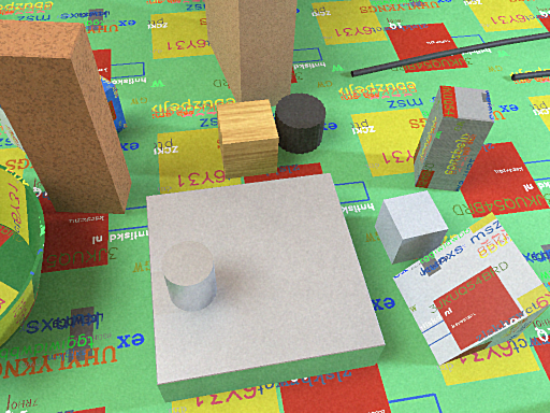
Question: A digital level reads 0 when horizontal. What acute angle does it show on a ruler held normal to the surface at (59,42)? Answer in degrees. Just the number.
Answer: 90

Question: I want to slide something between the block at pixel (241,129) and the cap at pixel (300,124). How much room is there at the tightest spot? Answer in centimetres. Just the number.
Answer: 0.5

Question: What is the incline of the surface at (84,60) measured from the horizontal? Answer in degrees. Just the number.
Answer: 90

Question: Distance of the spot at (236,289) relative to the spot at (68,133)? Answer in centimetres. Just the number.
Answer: 13.6

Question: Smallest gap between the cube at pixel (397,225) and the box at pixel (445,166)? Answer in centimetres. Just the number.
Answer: 2.8

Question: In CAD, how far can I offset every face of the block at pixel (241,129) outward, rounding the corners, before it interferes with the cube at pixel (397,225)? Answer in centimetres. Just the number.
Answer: 8.5

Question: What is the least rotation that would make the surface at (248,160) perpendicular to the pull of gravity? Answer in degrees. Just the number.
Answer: 90

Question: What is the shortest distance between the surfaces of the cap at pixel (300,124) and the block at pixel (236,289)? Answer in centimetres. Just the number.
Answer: 4.8

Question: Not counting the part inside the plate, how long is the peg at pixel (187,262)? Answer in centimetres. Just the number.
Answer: 3.2

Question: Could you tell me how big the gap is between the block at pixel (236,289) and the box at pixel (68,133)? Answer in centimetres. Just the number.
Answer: 2.3

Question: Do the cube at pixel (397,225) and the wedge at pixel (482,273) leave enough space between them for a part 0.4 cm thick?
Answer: Yes.

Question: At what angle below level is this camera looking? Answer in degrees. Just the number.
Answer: 54

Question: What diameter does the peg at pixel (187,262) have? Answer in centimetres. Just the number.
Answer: 2.8

